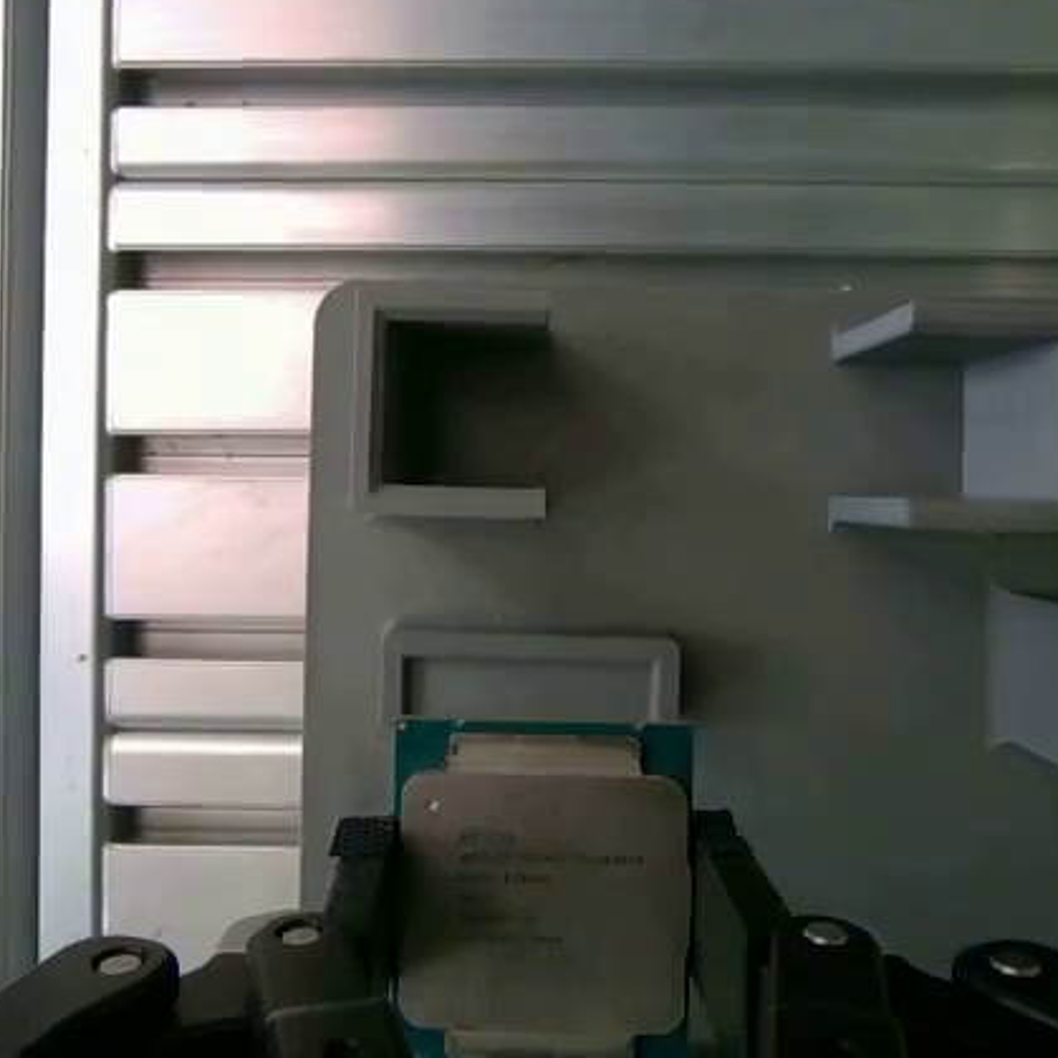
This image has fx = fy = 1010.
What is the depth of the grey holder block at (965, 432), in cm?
17.1
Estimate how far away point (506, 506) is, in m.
0.168
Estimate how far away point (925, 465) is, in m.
0.206
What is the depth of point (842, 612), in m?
0.206
